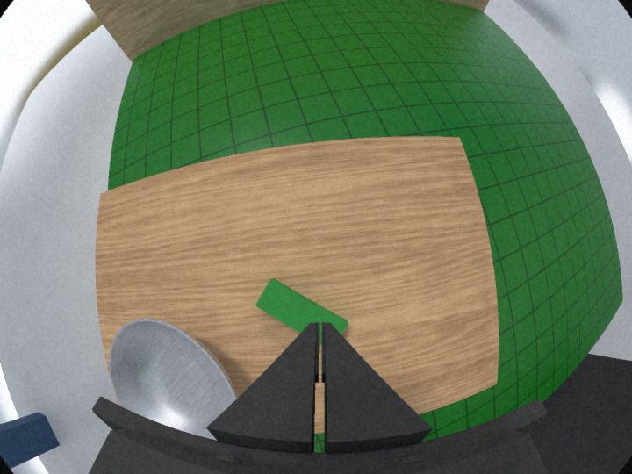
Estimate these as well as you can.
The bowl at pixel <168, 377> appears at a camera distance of 22.9cm.
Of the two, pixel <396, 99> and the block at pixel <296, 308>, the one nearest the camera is the block at pixel <296, 308>.
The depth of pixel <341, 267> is 25.5cm.
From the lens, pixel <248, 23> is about 34.3cm away.
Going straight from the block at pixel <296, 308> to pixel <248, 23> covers 54.2cm.
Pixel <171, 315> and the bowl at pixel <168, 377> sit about 8.5cm from each other.
